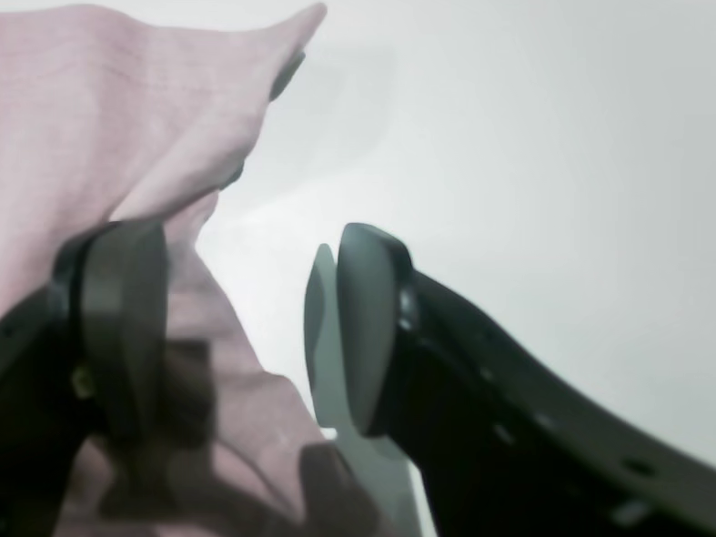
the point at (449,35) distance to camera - 14.7 centimeters
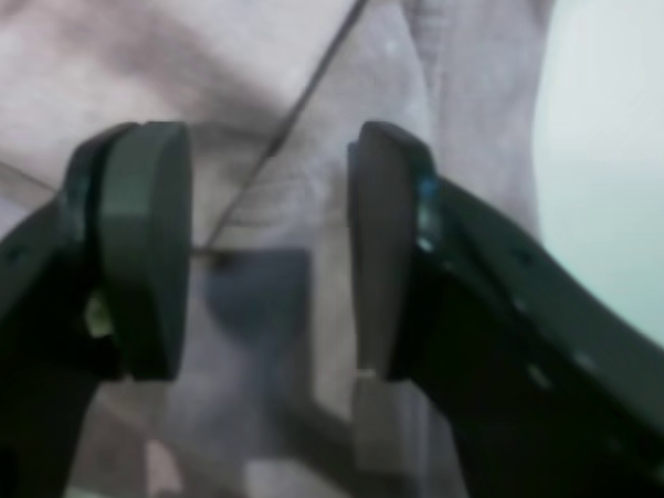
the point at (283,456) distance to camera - 13.7 centimeters
